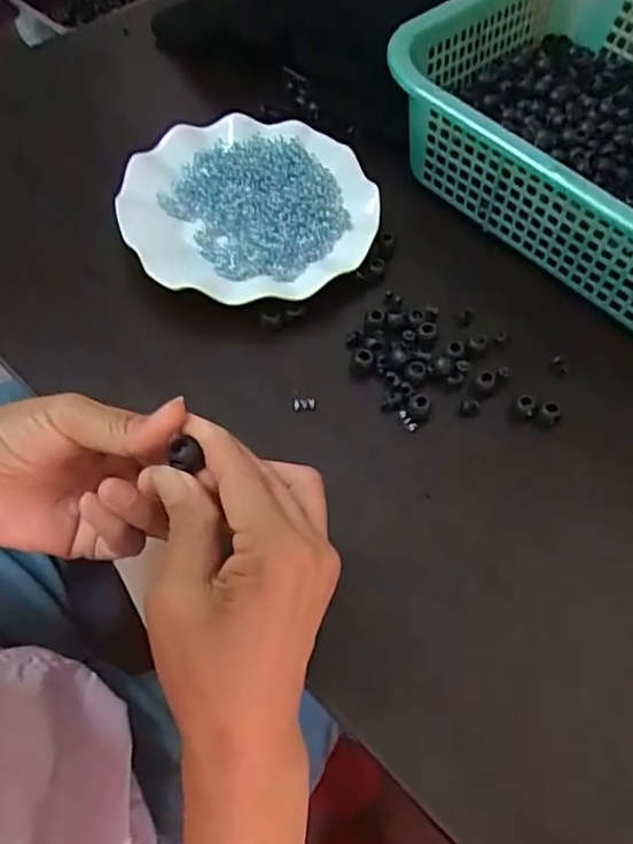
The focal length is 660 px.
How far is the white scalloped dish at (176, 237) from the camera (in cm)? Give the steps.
Edges: (114, 209), (380, 209)
Real span ≈ 19.7 cm
Apparent span = 380 − 114 = 266 px
Depth = focal length × real span / apparent span = 660 × 19.7 / 266 = 48.9 cm
